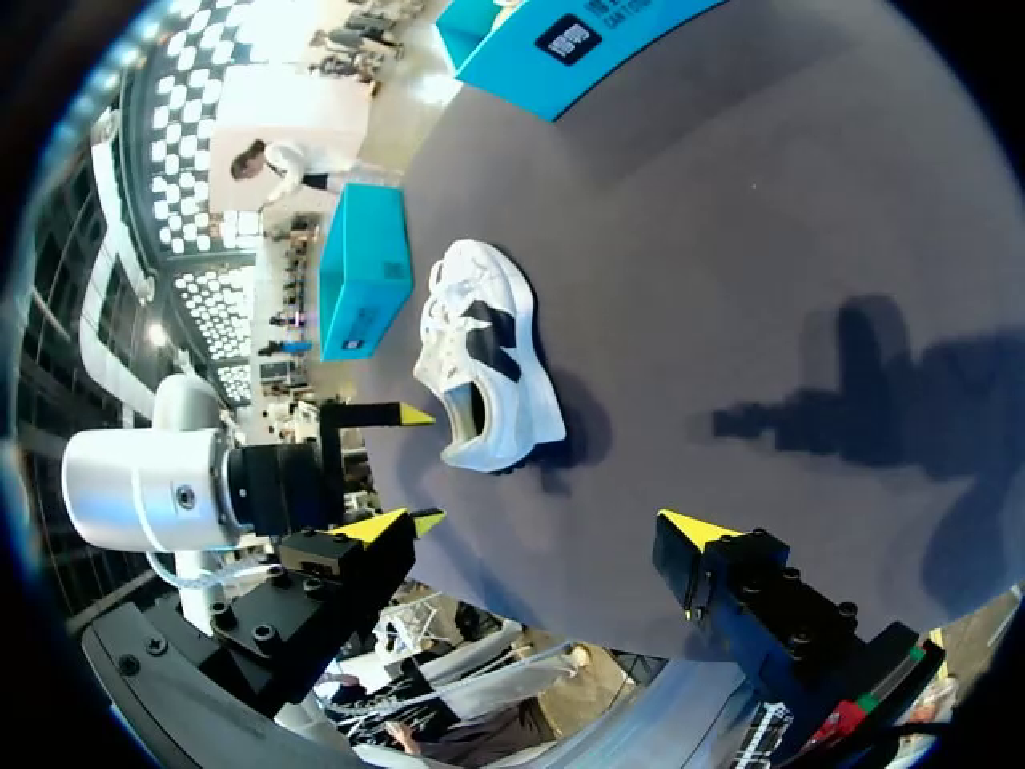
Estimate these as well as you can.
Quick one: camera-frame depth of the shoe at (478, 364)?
About 32.2 cm.
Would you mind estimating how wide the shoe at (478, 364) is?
About 13.5 cm.
